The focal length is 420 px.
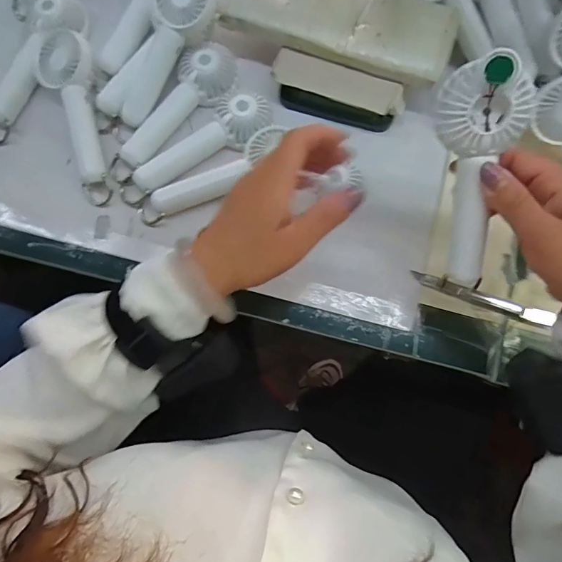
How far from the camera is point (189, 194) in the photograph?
1.299 ft

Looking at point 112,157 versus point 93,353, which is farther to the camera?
point 112,157

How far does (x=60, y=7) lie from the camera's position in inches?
16.17

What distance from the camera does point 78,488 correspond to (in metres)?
0.205

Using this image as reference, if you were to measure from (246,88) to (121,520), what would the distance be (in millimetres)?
394

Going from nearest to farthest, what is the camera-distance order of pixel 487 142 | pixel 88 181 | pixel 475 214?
pixel 487 142
pixel 475 214
pixel 88 181

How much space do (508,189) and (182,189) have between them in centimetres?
27.0

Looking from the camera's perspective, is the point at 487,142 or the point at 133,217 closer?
the point at 487,142

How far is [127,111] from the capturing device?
1.330 feet

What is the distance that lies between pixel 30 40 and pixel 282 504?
1.557 feet

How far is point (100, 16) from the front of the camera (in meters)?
0.448

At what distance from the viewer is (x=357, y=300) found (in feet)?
1.290

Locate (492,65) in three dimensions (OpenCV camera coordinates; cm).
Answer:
(11.9, -12.2, 23.7)

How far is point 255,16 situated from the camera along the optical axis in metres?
0.389

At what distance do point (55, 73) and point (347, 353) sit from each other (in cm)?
85.5

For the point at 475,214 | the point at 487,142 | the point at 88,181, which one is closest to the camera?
the point at 487,142

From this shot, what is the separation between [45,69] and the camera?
0.404m

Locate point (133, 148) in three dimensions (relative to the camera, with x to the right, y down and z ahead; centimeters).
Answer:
(-14.2, -12.7, 40.3)

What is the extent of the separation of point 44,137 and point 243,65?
0.686ft

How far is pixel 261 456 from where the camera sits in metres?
0.275

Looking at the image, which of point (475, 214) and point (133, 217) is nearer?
point (475, 214)

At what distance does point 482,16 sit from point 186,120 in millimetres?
304

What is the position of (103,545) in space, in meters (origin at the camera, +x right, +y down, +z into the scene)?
(-0.078, 0.116, 0.182)
